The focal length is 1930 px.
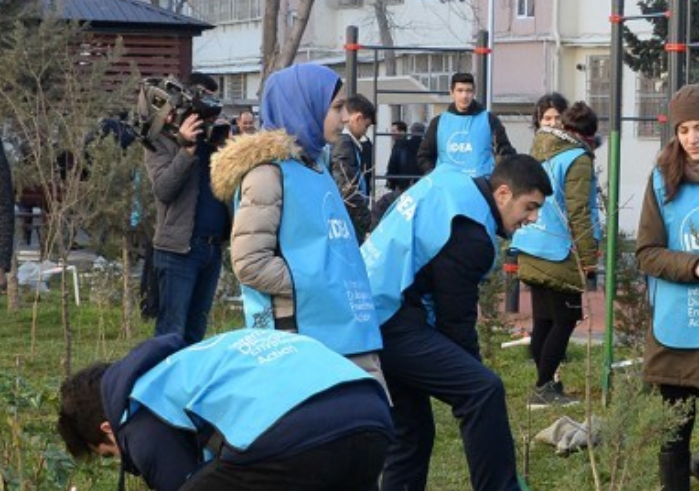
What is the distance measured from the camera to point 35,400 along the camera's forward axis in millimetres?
4405

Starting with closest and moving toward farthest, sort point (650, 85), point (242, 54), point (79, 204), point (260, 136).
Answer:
point (260, 136) → point (79, 204) → point (650, 85) → point (242, 54)

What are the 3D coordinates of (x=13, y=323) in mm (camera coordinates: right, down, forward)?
(-2569, 596, 15026)

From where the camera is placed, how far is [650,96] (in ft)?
114

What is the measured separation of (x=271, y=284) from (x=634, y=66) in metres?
25.2

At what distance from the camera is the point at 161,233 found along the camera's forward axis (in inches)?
395

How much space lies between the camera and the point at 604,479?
788 centimetres

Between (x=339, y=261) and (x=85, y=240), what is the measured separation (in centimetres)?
890

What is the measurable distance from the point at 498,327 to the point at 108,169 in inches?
137

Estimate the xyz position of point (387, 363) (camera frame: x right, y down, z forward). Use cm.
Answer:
(13, 40, 659)

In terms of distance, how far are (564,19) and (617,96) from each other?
24714 mm

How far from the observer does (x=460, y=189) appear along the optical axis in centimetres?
659

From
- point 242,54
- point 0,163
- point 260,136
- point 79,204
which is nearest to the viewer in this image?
point 260,136

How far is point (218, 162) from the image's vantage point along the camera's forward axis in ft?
20.4

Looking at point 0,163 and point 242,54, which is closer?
point 0,163

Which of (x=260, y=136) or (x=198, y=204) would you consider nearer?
(x=260, y=136)

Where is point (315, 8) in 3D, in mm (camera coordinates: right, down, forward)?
(-769, -5427, 44380)

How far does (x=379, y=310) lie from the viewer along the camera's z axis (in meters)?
6.52

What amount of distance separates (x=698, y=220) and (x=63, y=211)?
19.5 ft

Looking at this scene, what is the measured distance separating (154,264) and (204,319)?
1.47 feet

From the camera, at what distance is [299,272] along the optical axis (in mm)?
6041

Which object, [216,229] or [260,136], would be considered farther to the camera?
[216,229]

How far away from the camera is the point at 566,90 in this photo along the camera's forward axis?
36486mm
